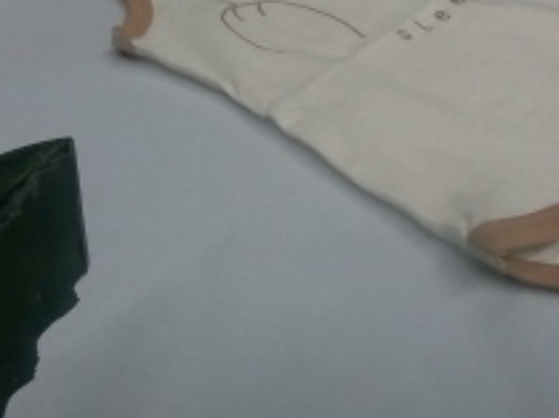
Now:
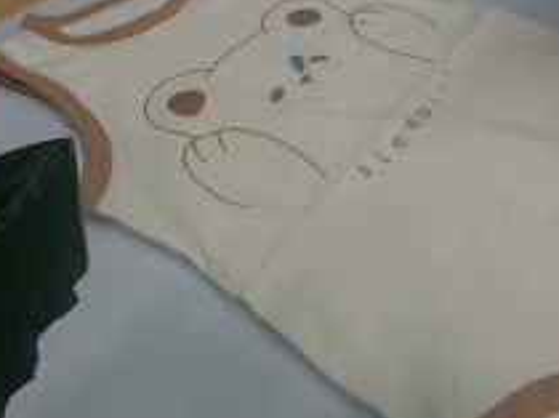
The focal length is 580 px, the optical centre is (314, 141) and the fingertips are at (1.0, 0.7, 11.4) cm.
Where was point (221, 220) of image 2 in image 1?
[255, 60]
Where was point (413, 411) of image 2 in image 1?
[443, 207]
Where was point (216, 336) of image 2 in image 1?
[240, 144]
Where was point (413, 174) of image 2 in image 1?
[455, 39]
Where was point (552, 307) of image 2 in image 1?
out of view
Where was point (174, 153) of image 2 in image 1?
[213, 13]
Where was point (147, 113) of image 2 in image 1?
out of view
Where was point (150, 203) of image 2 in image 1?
[186, 45]
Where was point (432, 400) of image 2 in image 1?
[464, 201]
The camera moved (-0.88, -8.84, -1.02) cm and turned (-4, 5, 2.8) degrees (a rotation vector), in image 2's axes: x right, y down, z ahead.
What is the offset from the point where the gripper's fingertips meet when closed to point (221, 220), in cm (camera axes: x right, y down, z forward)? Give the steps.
Match in image 1: (255, 60)
Lens distortion: small
Without the rotation = (255, 60) rotated by (4, -5, -2.8) degrees = (197, 21)
Shift in y = 21 − 220 = -199 px
Pixels from centre = 21 − 141 = -120 px
Depth = (focal length × move down − pixels from centre × move ahead) ÷ shift = (580 × (-8.84) − (-120) × (-1.02)) ÷ (-199) = (-5127.2 − 122.4) ÷ (-199) = -5249.6 ÷ (-199) = 26.4 cm
Right of the camera = (x − centre x) × depth ÷ focal length = (221 − 314) × 26.4 ÷ 580 = -4.2 cm
Down from the camera = (y − centre y) × depth ÷ focal length = (220 − 141) × 26.4 ÷ 580 = 3.6 cm
Offset = (right, down, depth) − fingertips = (-4.2, 3.6, 26.4) − (1.0, 0.7, 11.4) = (-5.2, 2.9, 15.0) cm
Between the fingers? no
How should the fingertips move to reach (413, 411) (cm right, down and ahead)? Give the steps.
Match in image 1: (443, 207)
Lens distortion: small
Without the rotation = (443, 207) rotated by (4, -5, -2.8) degrees = (392, 161)
Shift in y = 161 − 411 = -250 px
Pixels from centre = 161 − 141 = 20 px
Depth = (focal length × move down − pixels from centre × move ahead) ÷ shift = (580 × (-8.84) − 20 × (-1.02)) ÷ (-250) = (-5127.2 − (-20.4)) ÷ (-250) = -5106.8 ÷ (-250) = 20.4 cm
Right of the camera = (x − centre x) × depth ÷ focal length = (413 − 314) × 20.4 ÷ 580 = 3.5 cm
Down from the camera = (y − centre y) × depth ÷ focal length = (411 − 141) × 20.4 ÷ 580 = 9.5 cm
Offset = (right, down, depth) − fingertips = (3.5, 9.5, 20.4) − (1.0, 0.7, 11.4) = (2.5, 8.8, 9.0) cm
Between the fingers? no
